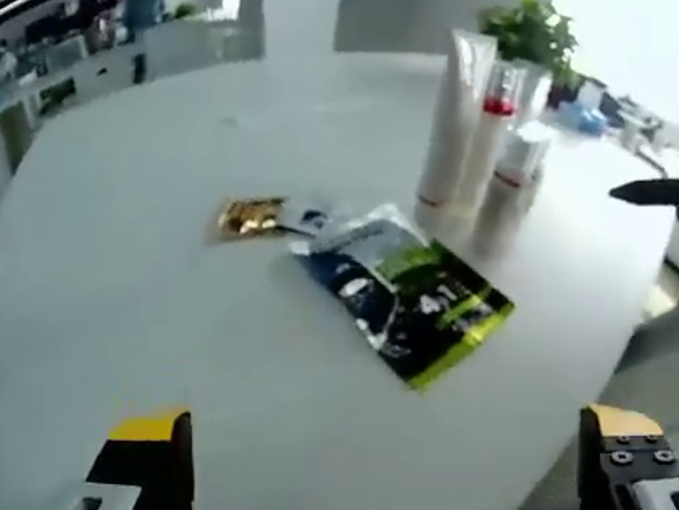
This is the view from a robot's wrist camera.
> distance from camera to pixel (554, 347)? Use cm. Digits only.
22.0
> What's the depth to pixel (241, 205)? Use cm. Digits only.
33.4
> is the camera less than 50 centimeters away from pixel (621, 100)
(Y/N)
N.
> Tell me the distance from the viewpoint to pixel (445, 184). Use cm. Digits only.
28.2
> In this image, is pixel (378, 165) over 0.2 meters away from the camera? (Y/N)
Y.
